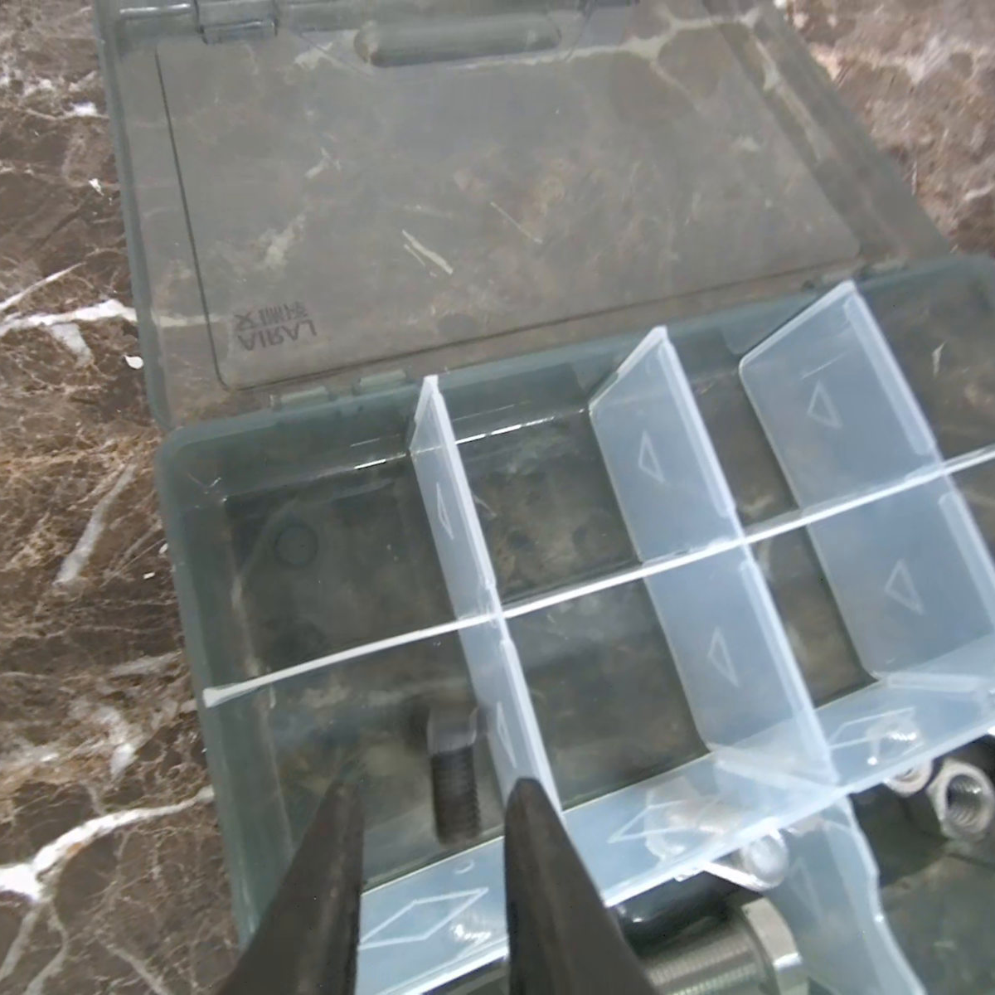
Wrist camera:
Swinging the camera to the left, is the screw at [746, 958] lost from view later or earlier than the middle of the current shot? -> Earlier.
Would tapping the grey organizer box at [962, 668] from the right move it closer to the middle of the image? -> Yes.
